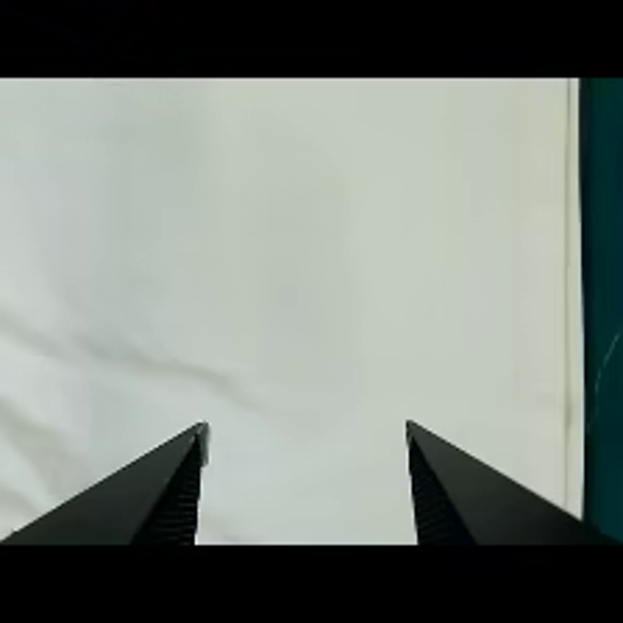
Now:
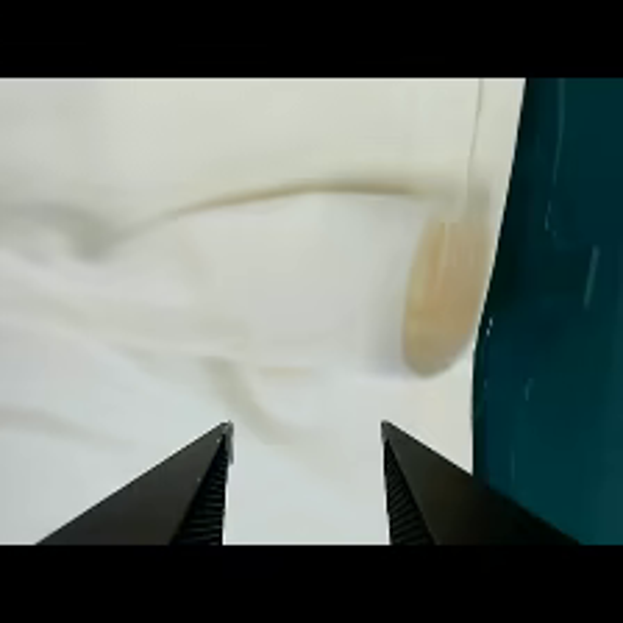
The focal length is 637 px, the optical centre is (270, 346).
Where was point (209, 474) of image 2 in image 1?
on the gripper
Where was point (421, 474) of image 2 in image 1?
on the gripper
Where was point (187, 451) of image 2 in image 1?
on the gripper
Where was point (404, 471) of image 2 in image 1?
on the gripper
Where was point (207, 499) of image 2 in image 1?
on the gripper
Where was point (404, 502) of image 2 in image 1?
on the gripper
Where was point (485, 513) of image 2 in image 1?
on the gripper
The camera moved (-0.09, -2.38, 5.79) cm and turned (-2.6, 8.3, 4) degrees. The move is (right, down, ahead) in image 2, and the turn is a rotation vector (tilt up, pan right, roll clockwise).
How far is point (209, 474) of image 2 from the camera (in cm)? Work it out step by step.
Same point in image 1: it moves with the camera, so can't triangulate
Depth ≈ 14.1 cm
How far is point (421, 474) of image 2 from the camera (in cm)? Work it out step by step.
Same point in image 1: it moves with the camera, so can't triangulate
Depth ≈ 13.1 cm
